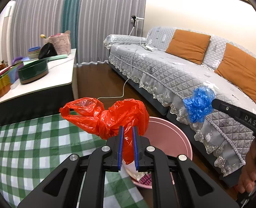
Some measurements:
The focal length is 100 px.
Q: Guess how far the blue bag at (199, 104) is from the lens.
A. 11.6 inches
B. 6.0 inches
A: B
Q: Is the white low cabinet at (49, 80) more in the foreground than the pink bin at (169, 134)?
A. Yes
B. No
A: A
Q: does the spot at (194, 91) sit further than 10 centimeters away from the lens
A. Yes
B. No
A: A
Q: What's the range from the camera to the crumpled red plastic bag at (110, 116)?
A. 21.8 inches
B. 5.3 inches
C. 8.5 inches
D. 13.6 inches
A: B
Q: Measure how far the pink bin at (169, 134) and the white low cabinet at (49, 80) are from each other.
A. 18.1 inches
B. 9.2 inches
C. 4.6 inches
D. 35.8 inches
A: A
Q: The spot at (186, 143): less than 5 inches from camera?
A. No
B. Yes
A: A
